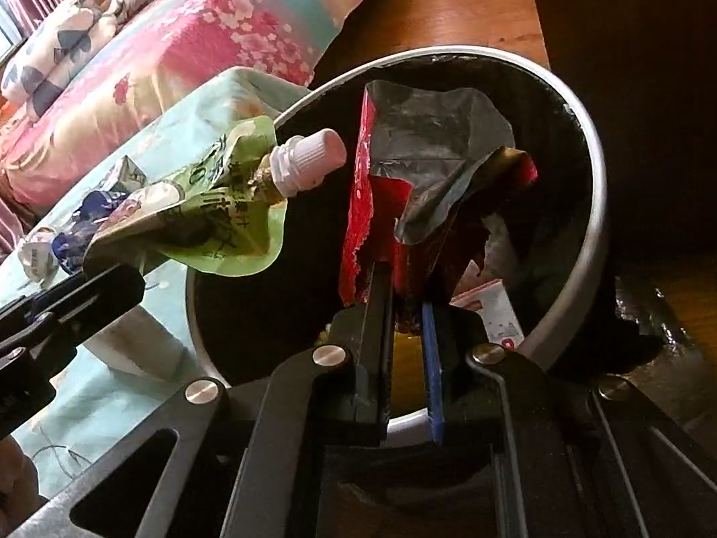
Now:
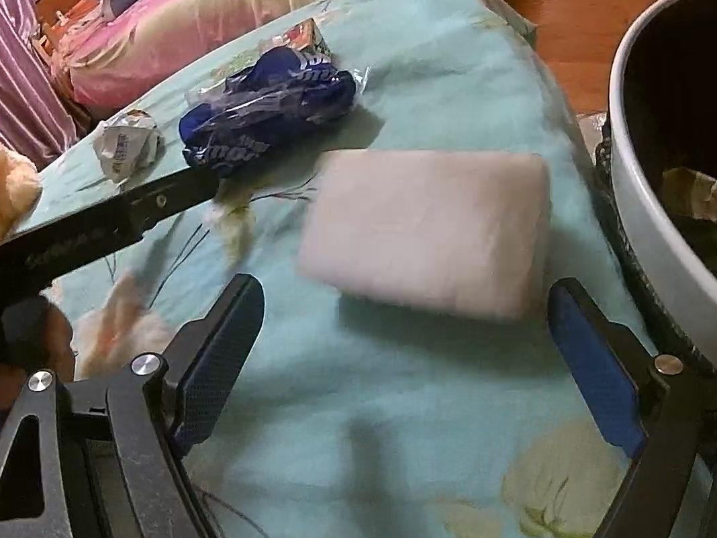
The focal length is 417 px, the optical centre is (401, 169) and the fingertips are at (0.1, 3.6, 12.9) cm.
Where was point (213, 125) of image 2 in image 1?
[68, 246]
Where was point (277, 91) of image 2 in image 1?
[97, 221]
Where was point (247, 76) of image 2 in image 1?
[80, 212]
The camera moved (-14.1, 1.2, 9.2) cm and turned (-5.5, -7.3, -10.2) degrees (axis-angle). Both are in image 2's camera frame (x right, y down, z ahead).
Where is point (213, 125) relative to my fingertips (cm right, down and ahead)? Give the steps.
Match in image 1: (68, 246)
Lens distortion: too large to triangulate
Depth ≈ 18.7 cm
Right of the camera ≈ -9.1 cm
Down from the camera ≈ -2.1 cm
Offset = (right, down, depth) - fingertips = (-9.1, -2.1, 18.7) - (0.1, 3.6, 12.9) = (-9.2, -5.7, 5.8) cm
If I closed now, would that point be between the fingertips? no
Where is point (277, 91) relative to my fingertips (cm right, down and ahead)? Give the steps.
Match in image 1: (97, 221)
Lens distortion: too large to triangulate
Depth ≈ 18.8 cm
Right of the camera ≈ -5.8 cm
Down from the camera ≈ -3.7 cm
Offset = (right, down, depth) - fingertips = (-5.8, -3.7, 18.8) - (0.1, 3.6, 12.9) = (-5.9, -7.3, 5.9) cm
If I closed now, would that point be between the fingertips? no
